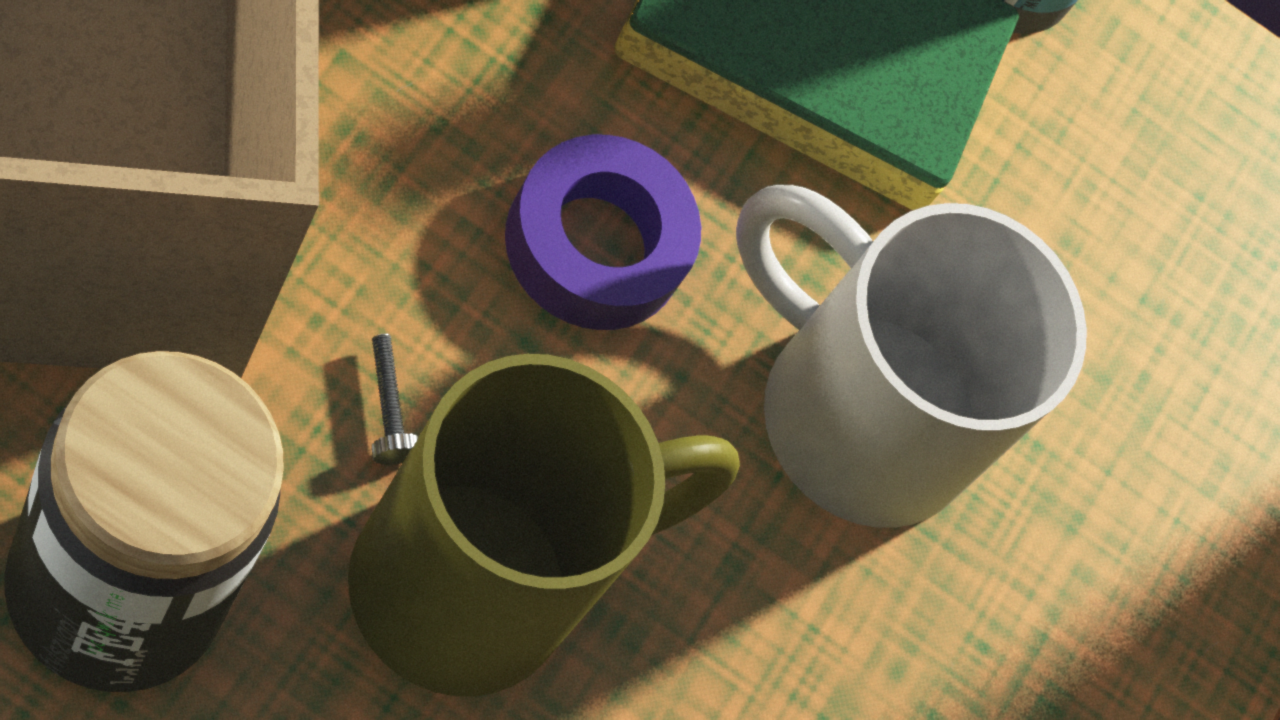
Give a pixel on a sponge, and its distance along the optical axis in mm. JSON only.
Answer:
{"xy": [836, 76], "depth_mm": 985}

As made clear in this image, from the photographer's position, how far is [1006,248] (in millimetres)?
921

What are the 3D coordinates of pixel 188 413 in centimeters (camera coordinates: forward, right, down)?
(78.8, -11.4, 1.3)

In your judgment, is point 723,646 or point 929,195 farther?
point 929,195

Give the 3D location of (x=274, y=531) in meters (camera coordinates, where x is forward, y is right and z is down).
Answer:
(0.901, -0.105, 0.049)

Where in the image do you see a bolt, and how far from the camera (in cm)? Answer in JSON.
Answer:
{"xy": [390, 406], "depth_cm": 91.6}

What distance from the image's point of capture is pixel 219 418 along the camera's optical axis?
79.0cm

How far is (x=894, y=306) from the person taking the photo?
96.9cm

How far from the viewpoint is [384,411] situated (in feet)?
3.005

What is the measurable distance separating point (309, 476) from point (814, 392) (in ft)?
0.491

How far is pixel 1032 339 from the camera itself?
933 millimetres

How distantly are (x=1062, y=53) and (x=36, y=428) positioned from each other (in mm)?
368

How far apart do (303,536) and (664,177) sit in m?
0.160

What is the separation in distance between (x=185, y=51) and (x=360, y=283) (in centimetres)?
8.9

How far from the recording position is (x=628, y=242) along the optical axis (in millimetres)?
970

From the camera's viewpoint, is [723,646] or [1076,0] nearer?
[723,646]

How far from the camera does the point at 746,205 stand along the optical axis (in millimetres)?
929

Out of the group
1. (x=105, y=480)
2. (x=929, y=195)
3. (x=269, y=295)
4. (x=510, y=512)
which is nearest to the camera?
(x=105, y=480)

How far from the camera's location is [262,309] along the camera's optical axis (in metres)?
0.871
